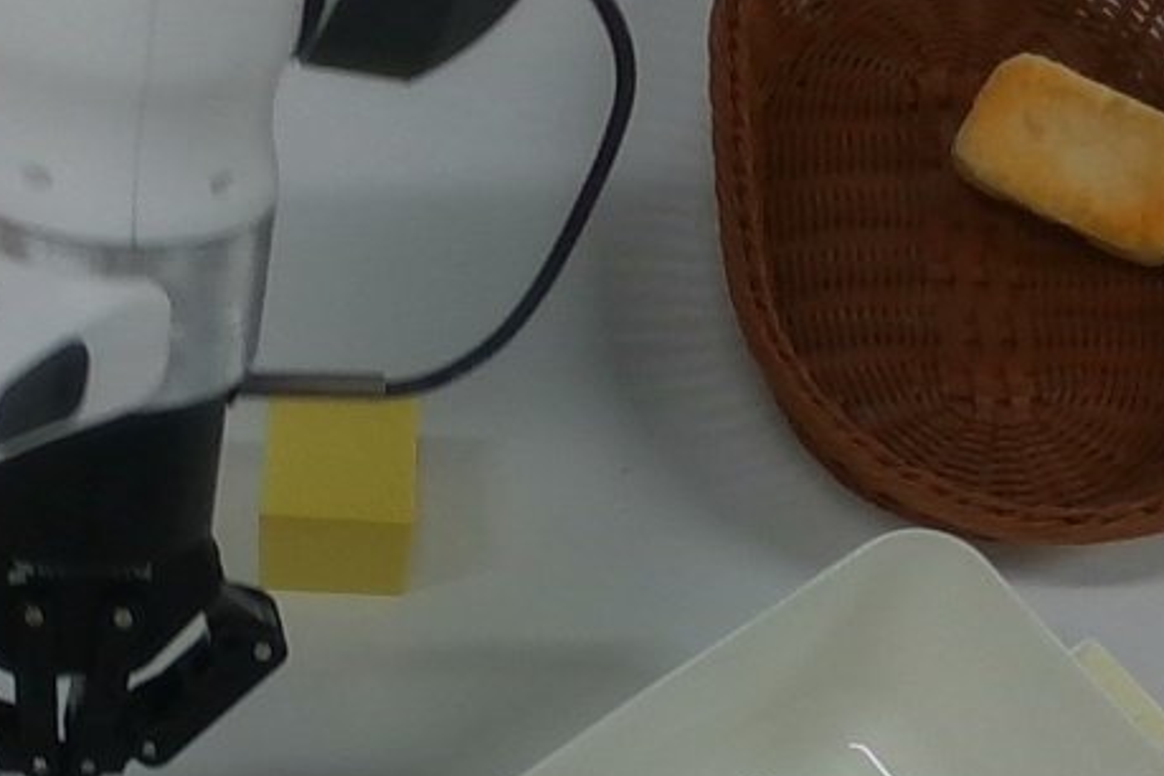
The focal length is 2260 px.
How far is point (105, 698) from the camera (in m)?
0.655
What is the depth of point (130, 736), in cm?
67.6
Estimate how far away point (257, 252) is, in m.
0.574
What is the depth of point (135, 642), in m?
0.643
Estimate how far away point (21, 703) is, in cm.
65.2
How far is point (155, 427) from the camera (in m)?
0.588
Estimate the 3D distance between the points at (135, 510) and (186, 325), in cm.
5.8
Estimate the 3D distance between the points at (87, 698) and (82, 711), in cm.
0.5
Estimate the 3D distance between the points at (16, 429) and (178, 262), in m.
0.058
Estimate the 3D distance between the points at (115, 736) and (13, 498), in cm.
10.0
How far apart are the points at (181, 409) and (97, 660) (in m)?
0.087
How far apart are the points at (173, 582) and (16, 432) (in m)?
0.112
